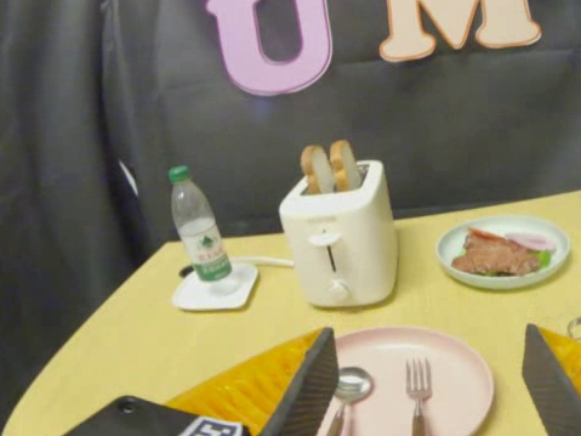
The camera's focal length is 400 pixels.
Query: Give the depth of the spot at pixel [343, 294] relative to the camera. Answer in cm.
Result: It's 50.4 cm away.
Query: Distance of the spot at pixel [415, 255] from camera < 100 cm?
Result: yes
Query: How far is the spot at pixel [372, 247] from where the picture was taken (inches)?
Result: That's 19.1 in.
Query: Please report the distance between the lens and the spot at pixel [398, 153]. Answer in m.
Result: The camera is 0.815 m from the spot at pixel [398, 153].
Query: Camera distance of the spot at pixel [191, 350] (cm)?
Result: That's 51.8 cm.
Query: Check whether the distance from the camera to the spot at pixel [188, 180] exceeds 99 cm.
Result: no
